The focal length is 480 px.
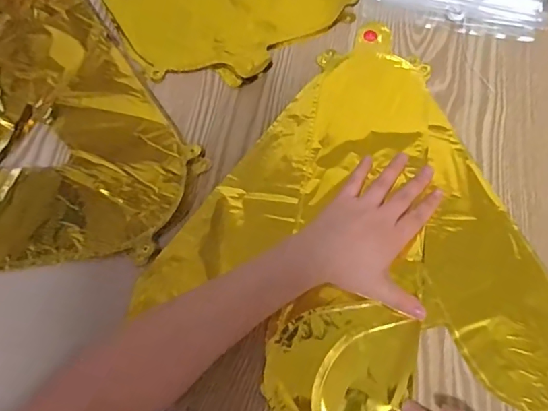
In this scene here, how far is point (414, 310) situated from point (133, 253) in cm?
26.6

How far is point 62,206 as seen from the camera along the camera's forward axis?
50.5 centimetres

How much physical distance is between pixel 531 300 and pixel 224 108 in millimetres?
358

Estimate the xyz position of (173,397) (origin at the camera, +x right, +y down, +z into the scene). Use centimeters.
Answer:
(-7.0, 13.9, 37.2)

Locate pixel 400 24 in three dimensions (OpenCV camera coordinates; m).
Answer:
(0.146, -0.207, 0.528)

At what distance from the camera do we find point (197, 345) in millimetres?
375

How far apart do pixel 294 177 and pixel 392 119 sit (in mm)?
119

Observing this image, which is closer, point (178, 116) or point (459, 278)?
point (459, 278)

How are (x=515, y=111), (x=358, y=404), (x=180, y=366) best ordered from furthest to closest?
(x=515, y=111) > (x=358, y=404) > (x=180, y=366)

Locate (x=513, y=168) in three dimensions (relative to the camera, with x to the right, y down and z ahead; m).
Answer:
(0.241, -0.037, 0.454)

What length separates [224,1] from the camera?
565 mm

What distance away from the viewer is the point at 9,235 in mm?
504

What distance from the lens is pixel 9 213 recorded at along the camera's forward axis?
20.15 inches

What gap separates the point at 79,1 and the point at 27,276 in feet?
1.02

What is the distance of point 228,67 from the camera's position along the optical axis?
539mm

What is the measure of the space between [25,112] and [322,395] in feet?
1.36

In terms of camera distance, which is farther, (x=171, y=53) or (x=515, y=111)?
(x=171, y=53)

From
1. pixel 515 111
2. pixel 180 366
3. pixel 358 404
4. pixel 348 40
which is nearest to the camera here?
pixel 180 366

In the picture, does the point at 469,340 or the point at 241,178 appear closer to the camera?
the point at 469,340

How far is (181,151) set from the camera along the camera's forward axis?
0.51m

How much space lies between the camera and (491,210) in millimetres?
441

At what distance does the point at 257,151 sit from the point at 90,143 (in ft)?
0.56

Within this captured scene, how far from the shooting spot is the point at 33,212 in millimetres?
508
